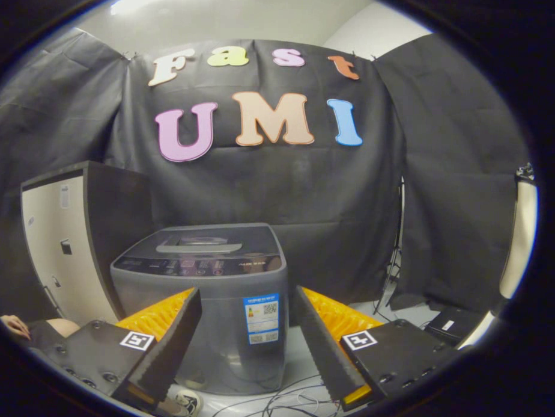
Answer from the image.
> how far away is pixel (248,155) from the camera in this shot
Around 30.2 in.
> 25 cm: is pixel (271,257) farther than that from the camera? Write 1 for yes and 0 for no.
1
